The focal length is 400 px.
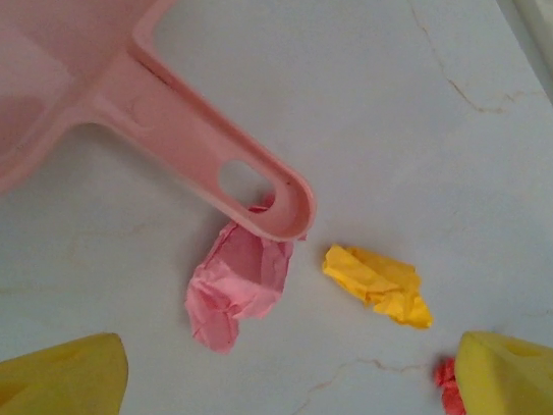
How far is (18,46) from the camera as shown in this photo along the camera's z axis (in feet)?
0.43

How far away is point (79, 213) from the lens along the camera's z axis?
0.14m

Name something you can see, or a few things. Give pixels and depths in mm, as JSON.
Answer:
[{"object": "pink wad", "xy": [237, 284], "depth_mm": 156}, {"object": "red scrap", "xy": [448, 386], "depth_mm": 253}, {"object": "yellow-orange wad", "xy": [377, 282], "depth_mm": 191}]

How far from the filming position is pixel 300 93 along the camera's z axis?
0.605ft

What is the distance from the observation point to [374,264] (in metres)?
0.20

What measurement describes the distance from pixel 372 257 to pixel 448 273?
0.08 m

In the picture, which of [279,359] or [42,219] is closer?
[42,219]

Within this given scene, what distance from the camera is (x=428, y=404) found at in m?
0.26

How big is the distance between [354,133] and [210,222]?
87 millimetres

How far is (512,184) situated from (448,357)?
0.13 metres

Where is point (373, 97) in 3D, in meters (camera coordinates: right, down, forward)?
(0.050, -0.057, 0.206)

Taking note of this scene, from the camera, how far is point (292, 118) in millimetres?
184

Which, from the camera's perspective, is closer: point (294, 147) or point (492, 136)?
point (294, 147)

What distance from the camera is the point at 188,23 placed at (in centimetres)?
15.6

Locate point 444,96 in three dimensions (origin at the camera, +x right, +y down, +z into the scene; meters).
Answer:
(0.099, -0.065, 0.232)

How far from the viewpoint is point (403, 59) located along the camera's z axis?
8.39 inches

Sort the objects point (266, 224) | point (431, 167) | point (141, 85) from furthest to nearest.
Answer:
point (431, 167) → point (266, 224) → point (141, 85)

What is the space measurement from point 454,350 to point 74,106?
0.26 m
